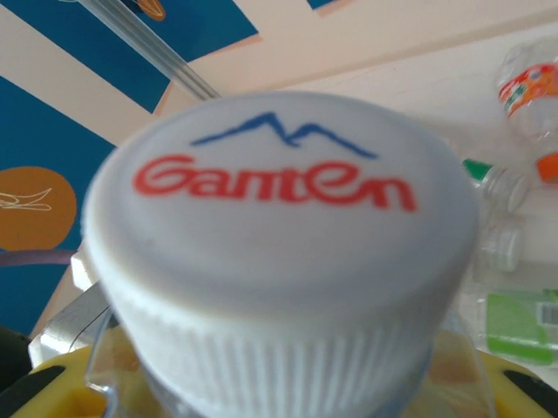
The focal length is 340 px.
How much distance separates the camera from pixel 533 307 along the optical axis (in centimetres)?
25.3

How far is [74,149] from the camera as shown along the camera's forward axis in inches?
26.30

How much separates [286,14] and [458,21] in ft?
0.844

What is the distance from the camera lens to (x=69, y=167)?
66.3 cm

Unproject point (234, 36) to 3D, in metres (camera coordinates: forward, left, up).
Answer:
(0.647, 0.082, 0.329)

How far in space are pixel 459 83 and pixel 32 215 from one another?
2.415 feet

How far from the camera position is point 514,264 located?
0.301 metres

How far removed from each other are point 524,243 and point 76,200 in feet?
2.389

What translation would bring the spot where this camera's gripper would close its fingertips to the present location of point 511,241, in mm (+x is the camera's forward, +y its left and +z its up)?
(200, -201, 5)

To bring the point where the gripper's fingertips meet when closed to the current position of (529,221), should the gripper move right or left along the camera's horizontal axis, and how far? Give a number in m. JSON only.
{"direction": "right", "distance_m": 0.245}

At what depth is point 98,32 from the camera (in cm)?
68.4

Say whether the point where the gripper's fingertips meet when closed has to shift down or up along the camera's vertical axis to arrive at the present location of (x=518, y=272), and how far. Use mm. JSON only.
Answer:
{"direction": "down", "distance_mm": 26}

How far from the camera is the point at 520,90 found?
0.337 metres

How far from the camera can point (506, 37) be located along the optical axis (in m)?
0.440

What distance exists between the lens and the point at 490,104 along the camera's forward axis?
0.411m

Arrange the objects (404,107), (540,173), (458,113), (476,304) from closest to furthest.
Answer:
1. (476,304)
2. (540,173)
3. (458,113)
4. (404,107)

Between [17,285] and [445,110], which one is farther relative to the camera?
[17,285]

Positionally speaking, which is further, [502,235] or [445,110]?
[445,110]

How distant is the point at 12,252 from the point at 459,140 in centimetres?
74.0

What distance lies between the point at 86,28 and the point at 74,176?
29.4cm

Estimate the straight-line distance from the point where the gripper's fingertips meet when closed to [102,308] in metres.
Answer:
0.076

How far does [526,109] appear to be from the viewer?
32.8 cm

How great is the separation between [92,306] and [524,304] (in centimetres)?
29.0

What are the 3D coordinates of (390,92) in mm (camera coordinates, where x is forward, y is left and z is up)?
(523, -173, 179)

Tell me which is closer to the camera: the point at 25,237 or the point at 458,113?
the point at 458,113

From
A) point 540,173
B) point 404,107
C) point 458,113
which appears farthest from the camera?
point 404,107

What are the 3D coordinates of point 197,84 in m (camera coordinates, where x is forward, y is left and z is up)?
(0.828, 0.193, 0.301)
